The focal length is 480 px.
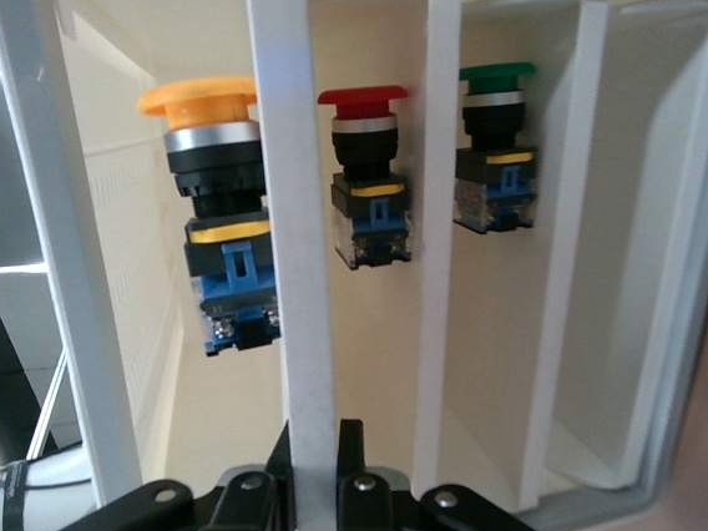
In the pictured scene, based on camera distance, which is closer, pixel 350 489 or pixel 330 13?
pixel 350 489

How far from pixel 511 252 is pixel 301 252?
0.578 ft

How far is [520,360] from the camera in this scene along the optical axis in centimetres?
25.5

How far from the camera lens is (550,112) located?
215mm

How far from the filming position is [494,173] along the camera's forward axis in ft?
0.749

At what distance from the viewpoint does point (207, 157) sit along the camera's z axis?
0.510 feet

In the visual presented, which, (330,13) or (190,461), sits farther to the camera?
(190,461)

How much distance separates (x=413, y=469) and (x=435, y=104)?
0.163 meters

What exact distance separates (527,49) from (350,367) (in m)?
0.209

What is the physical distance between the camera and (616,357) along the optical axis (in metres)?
0.273

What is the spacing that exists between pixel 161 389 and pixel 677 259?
303 millimetres

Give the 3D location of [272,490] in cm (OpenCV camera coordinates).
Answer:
(-2.0, 5.4, 11.3)

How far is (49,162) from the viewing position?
15.2cm

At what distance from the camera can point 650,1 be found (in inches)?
8.12

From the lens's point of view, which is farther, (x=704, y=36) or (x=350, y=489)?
(x=704, y=36)

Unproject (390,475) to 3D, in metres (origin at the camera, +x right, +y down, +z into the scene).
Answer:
(0.010, 0.058, 0.131)

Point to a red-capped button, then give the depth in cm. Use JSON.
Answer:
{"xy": [368, 165], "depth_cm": 21.2}

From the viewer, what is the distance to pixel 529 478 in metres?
0.255
